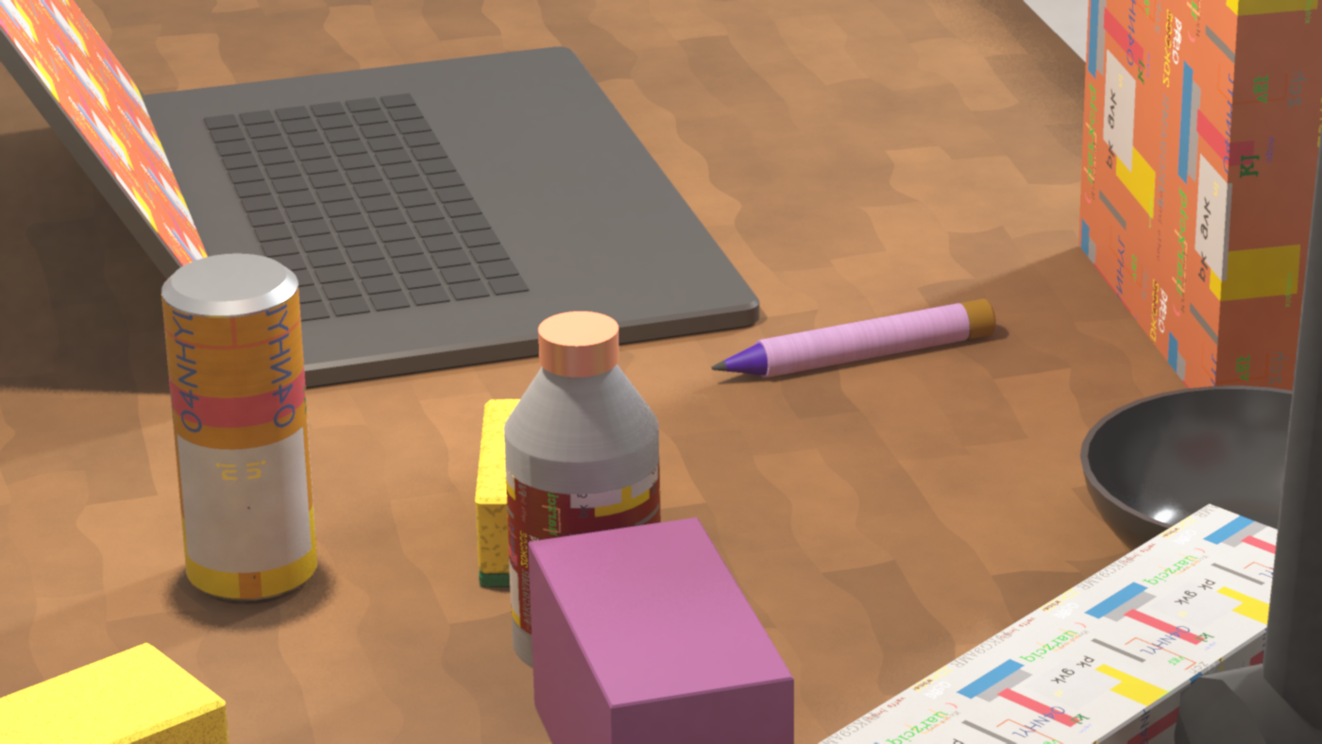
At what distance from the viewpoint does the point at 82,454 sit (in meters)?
1.507

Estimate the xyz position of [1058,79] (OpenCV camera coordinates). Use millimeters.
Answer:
(217, -160, 1887)

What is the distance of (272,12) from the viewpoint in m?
2.003

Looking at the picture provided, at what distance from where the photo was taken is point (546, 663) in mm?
1280

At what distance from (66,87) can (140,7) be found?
487 millimetres

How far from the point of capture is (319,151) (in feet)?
5.836

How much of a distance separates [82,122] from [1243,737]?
71.7 cm

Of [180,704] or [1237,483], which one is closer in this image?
[180,704]

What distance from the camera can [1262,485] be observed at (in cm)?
144.2

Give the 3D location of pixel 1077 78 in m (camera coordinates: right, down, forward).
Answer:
(0.228, -0.160, 1.888)

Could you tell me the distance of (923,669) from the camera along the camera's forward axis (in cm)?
133.4

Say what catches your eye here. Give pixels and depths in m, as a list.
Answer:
- marker (863, 340): 1.568 m
- can (240, 427): 1.348 m

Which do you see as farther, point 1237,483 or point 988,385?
point 988,385

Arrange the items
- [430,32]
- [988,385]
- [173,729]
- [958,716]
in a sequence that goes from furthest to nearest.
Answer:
1. [430,32]
2. [988,385]
3. [173,729]
4. [958,716]

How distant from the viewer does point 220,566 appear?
4.518 ft

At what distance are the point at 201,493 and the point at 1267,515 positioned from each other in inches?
17.23

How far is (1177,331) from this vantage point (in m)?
1.551

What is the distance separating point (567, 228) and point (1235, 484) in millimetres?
394
